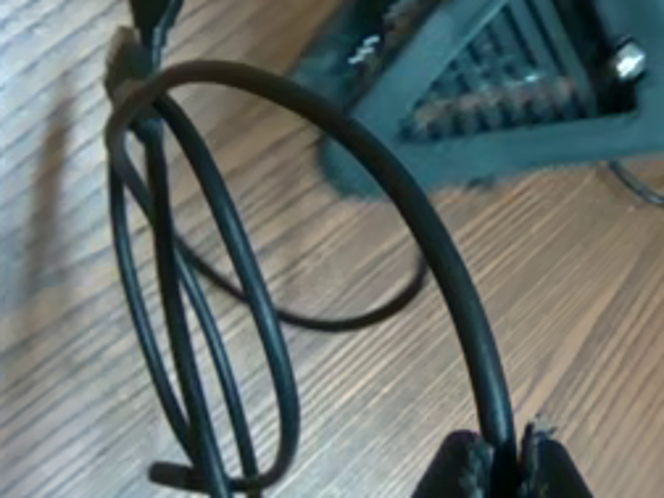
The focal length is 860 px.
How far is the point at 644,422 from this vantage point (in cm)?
41.8

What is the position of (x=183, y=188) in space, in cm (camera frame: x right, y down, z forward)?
(-5.1, -2.2, 32.0)

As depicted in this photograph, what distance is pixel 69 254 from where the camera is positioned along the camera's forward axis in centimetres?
30.6

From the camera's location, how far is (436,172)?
174mm

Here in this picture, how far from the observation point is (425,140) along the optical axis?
171mm

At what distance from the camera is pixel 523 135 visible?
0.553 feet

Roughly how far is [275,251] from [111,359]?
6.7 centimetres

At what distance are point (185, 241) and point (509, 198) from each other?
0.14m

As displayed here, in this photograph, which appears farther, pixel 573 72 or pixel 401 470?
pixel 401 470

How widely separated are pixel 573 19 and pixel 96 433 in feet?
0.72

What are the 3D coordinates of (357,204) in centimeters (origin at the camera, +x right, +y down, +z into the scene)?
(1.1, -1.8, 35.0)

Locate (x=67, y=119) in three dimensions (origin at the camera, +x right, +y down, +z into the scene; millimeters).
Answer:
(-85, -44, 304)

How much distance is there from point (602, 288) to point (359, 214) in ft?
0.44

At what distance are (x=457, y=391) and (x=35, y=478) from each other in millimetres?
160

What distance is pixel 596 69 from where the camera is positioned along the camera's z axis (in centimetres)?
16.3

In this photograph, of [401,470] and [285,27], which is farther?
[401,470]

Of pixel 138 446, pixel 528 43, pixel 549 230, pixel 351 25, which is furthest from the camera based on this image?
pixel 549 230

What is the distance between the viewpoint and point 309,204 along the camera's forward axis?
1.119 feet

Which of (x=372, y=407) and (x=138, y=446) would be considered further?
(x=372, y=407)

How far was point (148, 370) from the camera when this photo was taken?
30.9 centimetres

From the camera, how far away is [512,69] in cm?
16.6

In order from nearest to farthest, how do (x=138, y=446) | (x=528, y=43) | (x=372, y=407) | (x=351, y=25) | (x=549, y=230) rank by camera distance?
1. (x=528, y=43)
2. (x=351, y=25)
3. (x=138, y=446)
4. (x=372, y=407)
5. (x=549, y=230)
